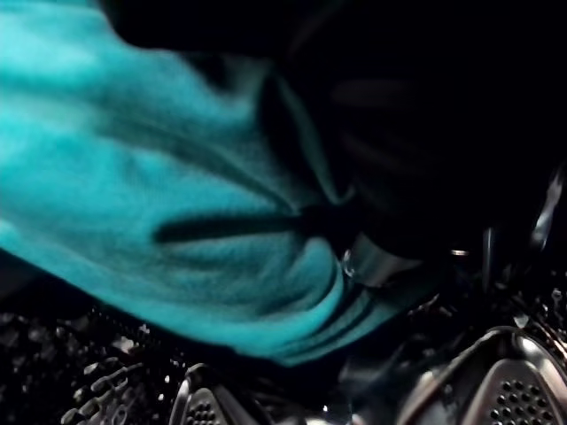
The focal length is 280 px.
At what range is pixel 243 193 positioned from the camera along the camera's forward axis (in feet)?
0.23

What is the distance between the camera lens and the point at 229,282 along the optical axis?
0.260 feet

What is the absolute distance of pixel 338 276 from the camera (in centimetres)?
8.7

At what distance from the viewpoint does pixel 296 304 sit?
0.09m

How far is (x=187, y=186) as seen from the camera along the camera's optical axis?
66 mm

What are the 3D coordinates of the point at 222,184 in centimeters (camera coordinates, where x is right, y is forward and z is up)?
(-1.7, 6.8, 1.0)

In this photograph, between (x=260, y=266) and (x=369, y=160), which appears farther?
(x=260, y=266)

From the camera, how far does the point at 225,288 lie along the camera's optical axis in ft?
0.27

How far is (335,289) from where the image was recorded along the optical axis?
89 millimetres

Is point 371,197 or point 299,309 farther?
point 299,309

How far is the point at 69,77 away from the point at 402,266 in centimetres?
8.5

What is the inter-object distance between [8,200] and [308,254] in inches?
2.93

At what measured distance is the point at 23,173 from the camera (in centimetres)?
6.1

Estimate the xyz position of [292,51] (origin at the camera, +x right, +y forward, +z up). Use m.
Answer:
(0.000, 0.044, 0.028)

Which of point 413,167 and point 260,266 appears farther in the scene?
point 260,266

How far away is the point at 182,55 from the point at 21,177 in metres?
0.04
